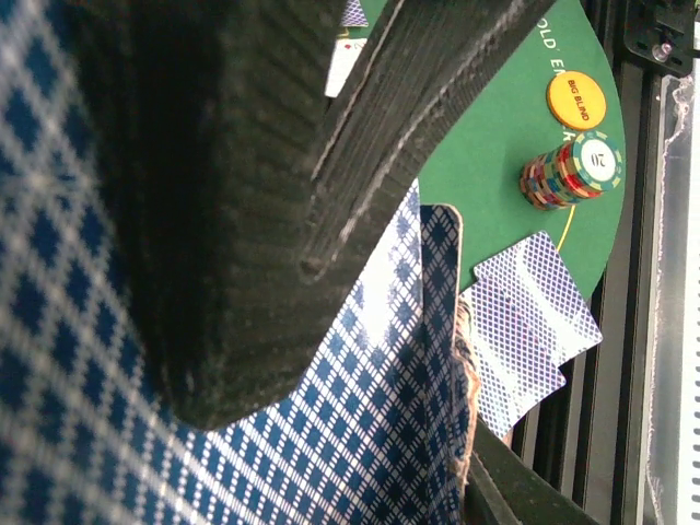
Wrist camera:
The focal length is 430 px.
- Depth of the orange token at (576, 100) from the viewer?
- 32.8 cm
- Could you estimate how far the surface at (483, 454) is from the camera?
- 6.0 cm
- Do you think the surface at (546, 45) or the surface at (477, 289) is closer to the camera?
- The surface at (477, 289)
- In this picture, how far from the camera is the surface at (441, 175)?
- 29.1 cm
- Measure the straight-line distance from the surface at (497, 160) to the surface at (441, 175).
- 4.7 cm
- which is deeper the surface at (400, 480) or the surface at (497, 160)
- The surface at (497, 160)
